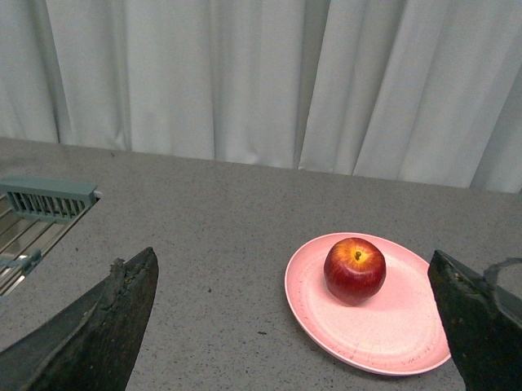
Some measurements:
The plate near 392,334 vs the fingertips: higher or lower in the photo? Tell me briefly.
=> In the photo, the plate near 392,334 appears lower than the fingertips.
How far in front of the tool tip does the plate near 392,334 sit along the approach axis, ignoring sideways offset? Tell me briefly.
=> 185 mm ahead.
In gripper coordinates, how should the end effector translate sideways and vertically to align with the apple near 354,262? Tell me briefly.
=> Move 108 mm to the right and 205 mm down.
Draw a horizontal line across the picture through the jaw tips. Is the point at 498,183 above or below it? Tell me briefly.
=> In the picture, the point at 498,183 is above the jaw tips.
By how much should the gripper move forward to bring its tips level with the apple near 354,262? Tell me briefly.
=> 235 mm in the pointing direction.
